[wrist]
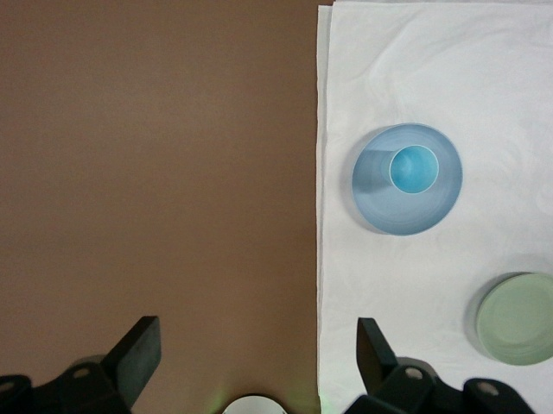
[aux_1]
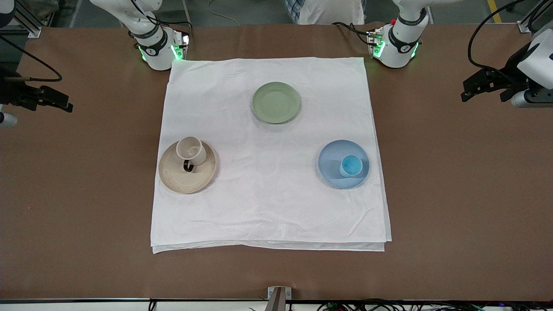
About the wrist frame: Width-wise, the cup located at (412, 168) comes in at 9 cm.
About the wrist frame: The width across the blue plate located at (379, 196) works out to 20 cm.
